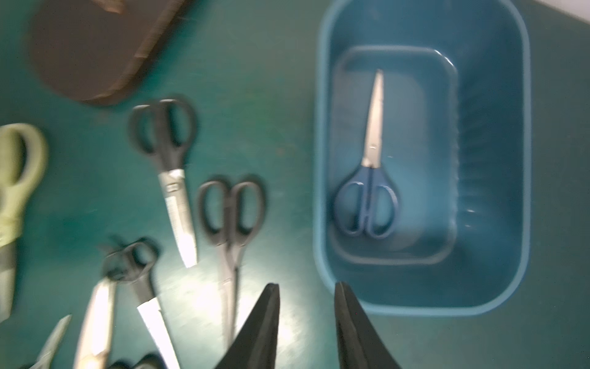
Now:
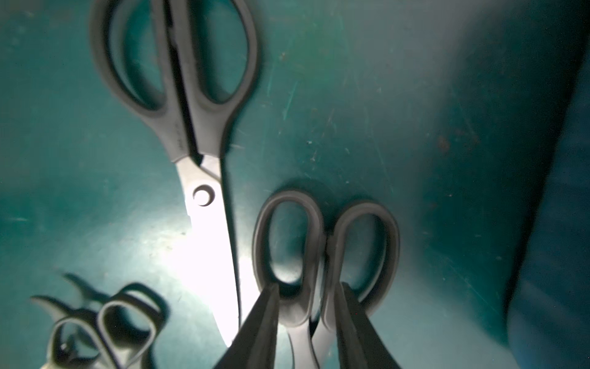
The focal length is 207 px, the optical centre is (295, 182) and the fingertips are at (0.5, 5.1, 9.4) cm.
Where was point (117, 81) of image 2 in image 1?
[138, 143]
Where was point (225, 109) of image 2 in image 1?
[181, 148]
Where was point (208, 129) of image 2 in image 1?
[175, 157]
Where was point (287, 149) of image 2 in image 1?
[211, 162]
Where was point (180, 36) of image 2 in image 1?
[161, 123]
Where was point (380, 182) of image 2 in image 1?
[254, 171]
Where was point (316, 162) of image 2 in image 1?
[225, 166]
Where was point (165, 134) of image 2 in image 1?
[156, 162]
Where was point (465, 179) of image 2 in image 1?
[294, 165]
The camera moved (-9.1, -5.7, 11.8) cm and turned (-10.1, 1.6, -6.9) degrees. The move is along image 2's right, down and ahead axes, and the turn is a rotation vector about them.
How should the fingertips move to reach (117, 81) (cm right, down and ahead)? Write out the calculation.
In image 1: (138, 143)
Lens distortion: small, but non-square pixels can throw off triangulation
Depth ≈ 9.1 cm
Right of the camera ≈ -7.9 cm
Down from the camera ≈ -4.2 cm
Offset = (right, down, depth) - fingertips = (-7.9, -4.2, 9.1) - (0.5, 5.1, 9.4) = (-8.4, -9.3, -0.3) cm
If I closed now, would that point be between the fingertips? no
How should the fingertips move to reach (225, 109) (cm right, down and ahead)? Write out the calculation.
In image 1: (181, 148)
Lens distortion: small
Without the rotation = (181, 148) rotated by (10.1, -1.6, 6.9) degrees = (175, 93)
Disparity in x = 175 - 225 = -50 px
Pixels from centre = 175 - 295 = -120 px
Depth = (focal length * move right - pixels from centre * move ahead) / disparity = (207 * (-9.1) - (-120) * 11.8) / (-50) = (-1883.7 - (-1416)) / (-50) = -467.7 / (-50) = 9.4 cm
Right of the camera = (x - centre x) * depth / focal length = (225 - 295) * 9.4 / 207 = -3.2 cm
Down from the camera = (y - centre y) * depth / focal length = (109 - 182) * 9.4 / 207 = -3.3 cm
Offset = (right, down, depth) - fingertips = (-3.2, -3.3, 9.4) - (0.5, 5.1, 9.4) = (-3.7, -8.4, 0.0) cm
If I closed now, would that point be between the fingertips? no
